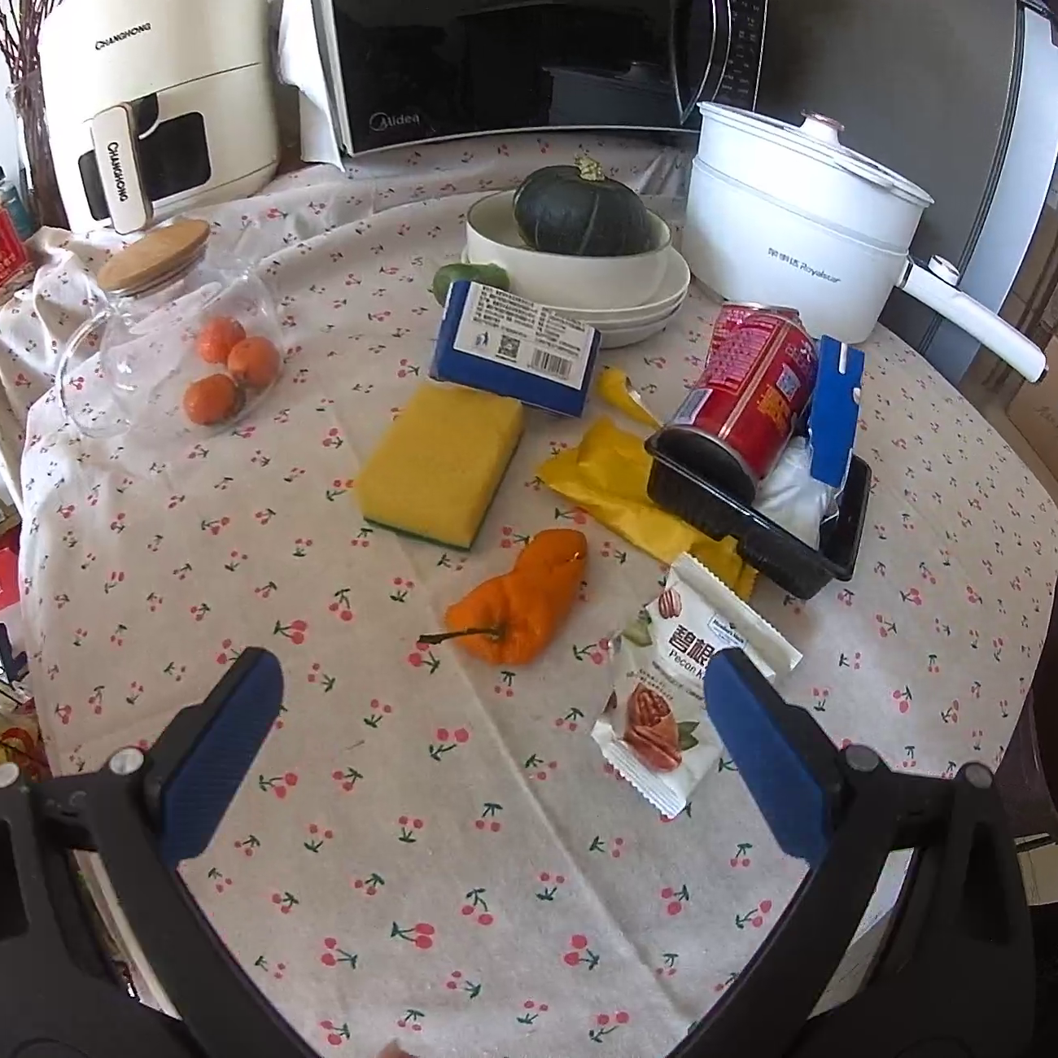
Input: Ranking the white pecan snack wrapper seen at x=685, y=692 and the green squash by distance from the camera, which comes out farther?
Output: The green squash
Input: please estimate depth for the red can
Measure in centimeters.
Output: 17.6 cm
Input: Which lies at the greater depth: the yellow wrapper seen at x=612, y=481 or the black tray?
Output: The yellow wrapper
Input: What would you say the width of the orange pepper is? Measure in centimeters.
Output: 3.4 cm
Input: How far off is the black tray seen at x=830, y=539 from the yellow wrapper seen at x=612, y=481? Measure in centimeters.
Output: 11.4 cm
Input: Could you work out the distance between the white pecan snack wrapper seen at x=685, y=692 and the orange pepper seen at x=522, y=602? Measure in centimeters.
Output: 8.0 cm
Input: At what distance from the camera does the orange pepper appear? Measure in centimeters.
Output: 19.5 cm
